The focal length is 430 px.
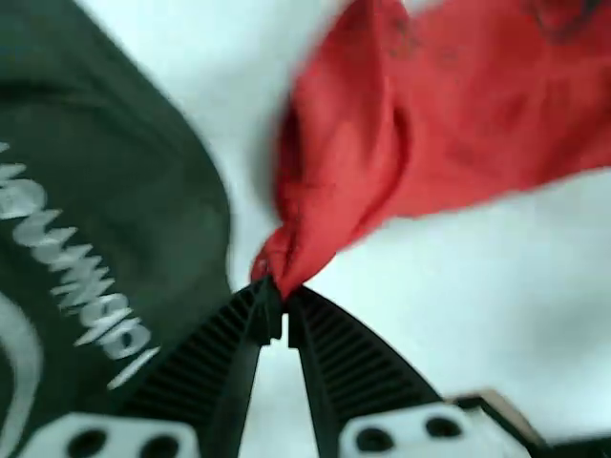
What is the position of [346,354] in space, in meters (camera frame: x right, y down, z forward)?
(0.011, 0.029, 0.097)

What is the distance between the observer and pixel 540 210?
20.8 cm

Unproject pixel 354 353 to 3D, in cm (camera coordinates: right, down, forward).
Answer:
(1.3, 2.9, 9.7)

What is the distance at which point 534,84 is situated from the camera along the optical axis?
0.587 feet

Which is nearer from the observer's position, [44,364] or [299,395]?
[44,364]

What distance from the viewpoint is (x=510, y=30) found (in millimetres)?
172

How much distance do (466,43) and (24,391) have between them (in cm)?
20.6

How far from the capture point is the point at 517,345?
0.239 meters

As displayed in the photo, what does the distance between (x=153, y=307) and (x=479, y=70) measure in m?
0.163

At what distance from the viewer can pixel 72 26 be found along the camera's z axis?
0.154 metres

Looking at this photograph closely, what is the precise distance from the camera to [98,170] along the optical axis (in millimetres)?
161

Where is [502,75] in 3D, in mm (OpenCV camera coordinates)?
(84, -60, 178)

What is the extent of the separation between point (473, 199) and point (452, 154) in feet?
0.084

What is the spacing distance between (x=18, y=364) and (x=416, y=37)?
0.602 ft

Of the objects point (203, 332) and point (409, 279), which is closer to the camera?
point (203, 332)

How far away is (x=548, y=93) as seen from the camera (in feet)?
0.591

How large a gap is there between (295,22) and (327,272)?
0.384ft

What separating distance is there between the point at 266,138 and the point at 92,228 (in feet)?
0.272

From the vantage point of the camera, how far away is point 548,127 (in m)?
0.185

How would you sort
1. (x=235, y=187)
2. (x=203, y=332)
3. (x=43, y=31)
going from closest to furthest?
(x=203, y=332)
(x=43, y=31)
(x=235, y=187)

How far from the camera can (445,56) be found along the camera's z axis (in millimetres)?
174

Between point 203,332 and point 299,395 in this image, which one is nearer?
point 203,332

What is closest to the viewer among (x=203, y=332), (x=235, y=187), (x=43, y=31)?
(x=203, y=332)
